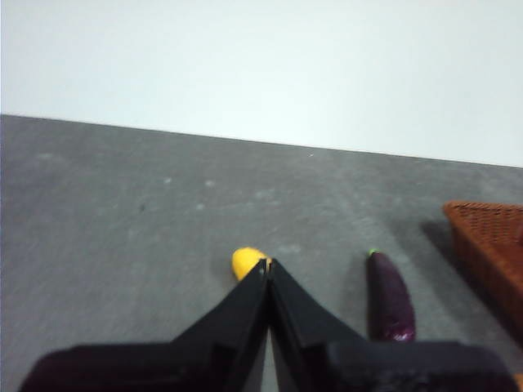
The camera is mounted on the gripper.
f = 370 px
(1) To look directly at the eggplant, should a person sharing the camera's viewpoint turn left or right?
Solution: Right.
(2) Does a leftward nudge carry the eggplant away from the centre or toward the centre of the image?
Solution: Toward the centre.
